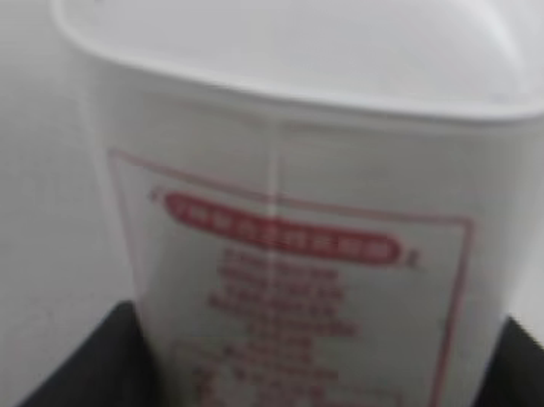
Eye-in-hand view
Figure out if the end effector must move up or down in its own image frame to point at the bottle. Return JSON.
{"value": "up"}
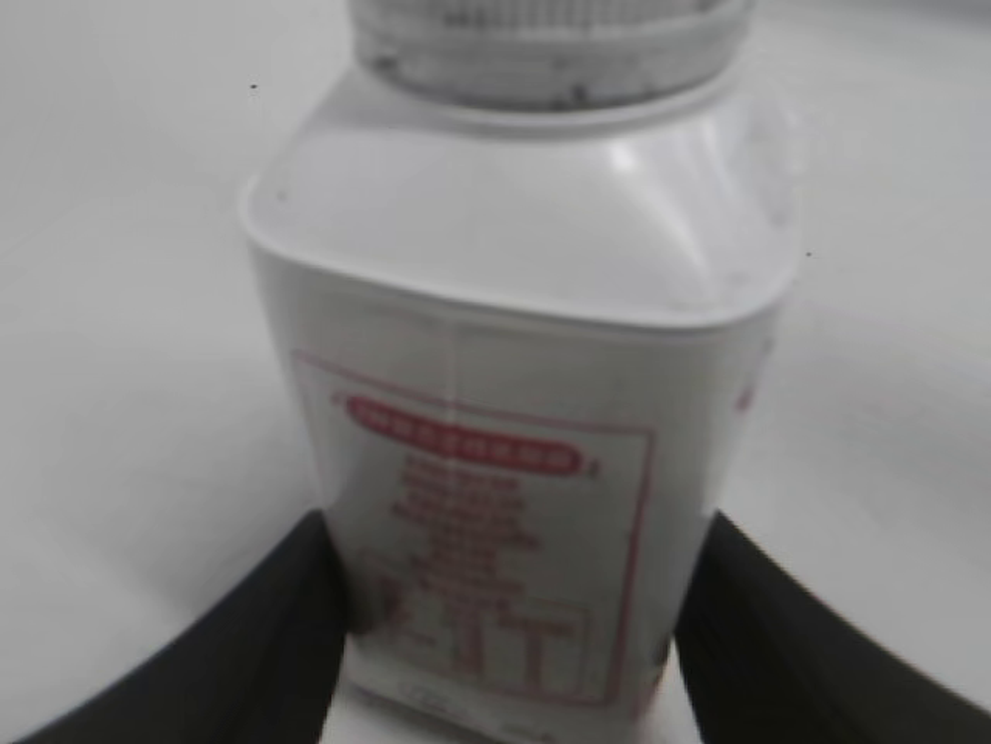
Figure out if the end effector must move up or down in its own image frame to point at the bottle. Return JSON.
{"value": "up"}
